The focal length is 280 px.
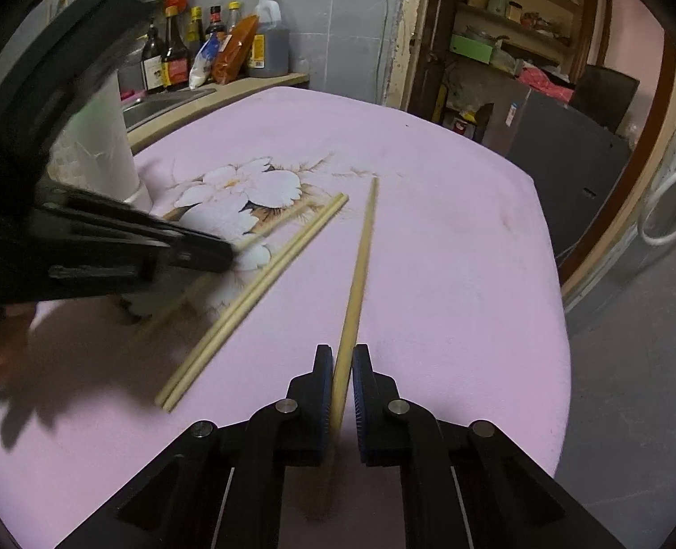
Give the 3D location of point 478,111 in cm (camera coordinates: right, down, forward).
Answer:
(79.9, -93.8, 121.9)

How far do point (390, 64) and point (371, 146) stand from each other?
1.394ft

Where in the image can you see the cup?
[105,141]

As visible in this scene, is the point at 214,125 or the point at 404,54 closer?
the point at 214,125

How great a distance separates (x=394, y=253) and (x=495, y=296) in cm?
7.2

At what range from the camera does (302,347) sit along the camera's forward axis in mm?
129

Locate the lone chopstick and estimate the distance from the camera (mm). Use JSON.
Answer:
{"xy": [361, 261], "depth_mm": 166}

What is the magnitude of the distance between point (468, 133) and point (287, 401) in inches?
66.46

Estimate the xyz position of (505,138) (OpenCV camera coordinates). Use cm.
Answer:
(62.8, -51.7, 79.9)

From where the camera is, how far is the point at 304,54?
0.532 metres

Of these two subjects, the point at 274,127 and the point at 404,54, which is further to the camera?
the point at 404,54

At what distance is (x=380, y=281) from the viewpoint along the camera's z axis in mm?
157

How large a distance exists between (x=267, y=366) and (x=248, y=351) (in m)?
0.012

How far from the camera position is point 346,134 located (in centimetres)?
28.3

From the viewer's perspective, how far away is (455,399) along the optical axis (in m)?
0.114

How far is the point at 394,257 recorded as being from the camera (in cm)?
17.0

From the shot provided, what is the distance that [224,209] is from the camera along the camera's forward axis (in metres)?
0.188

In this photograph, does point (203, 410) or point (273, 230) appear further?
point (273, 230)

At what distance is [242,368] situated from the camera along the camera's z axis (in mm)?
119
